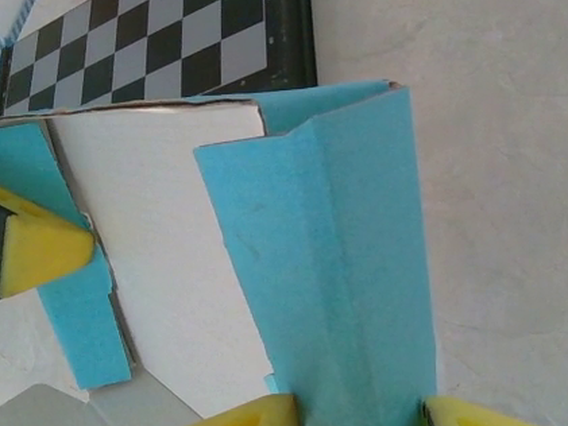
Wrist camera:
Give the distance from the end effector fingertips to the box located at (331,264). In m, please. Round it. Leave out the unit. 0.04
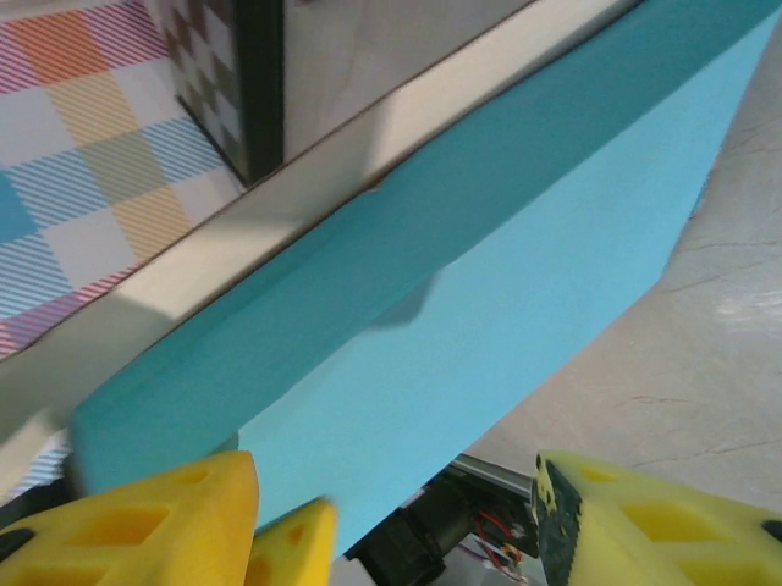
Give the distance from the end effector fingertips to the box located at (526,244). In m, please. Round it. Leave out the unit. 0.06
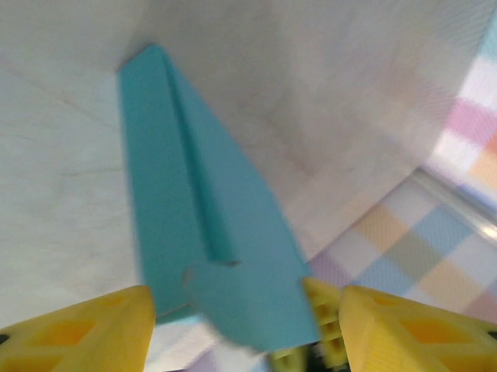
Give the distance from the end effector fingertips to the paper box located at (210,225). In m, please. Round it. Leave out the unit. 0.04
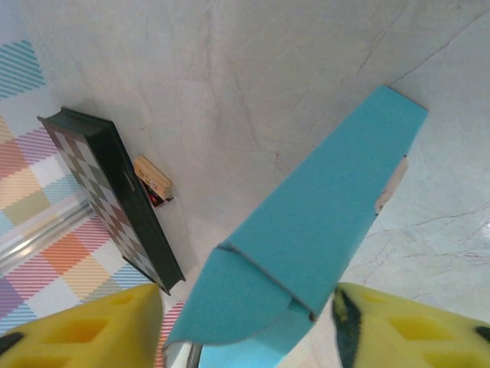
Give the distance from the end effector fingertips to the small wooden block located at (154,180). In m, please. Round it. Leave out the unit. 0.32
